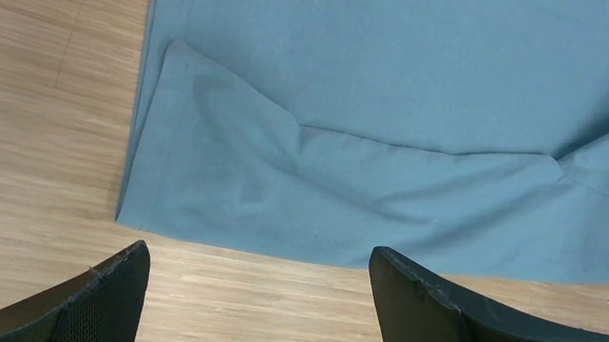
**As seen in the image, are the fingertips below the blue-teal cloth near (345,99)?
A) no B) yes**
B)

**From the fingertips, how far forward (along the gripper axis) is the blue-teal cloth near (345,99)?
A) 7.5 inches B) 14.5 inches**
A)

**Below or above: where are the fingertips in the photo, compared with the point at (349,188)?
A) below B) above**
A)

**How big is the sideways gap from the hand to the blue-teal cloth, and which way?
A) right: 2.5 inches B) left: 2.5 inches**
A)

